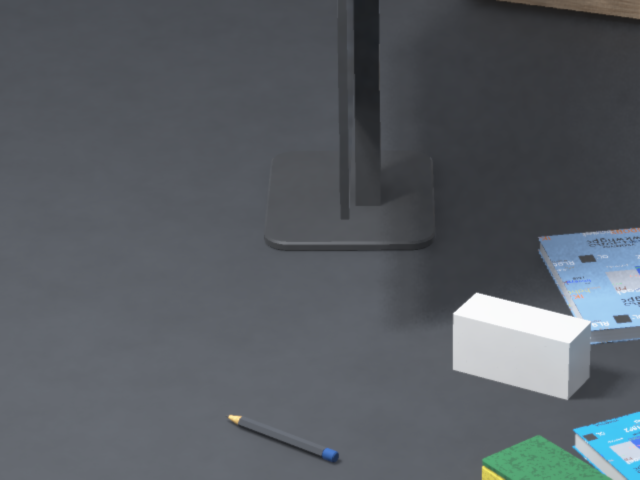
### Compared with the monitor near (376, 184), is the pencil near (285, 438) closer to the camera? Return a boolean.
True

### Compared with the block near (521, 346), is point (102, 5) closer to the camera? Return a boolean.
False

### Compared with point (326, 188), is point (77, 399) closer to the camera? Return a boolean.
True

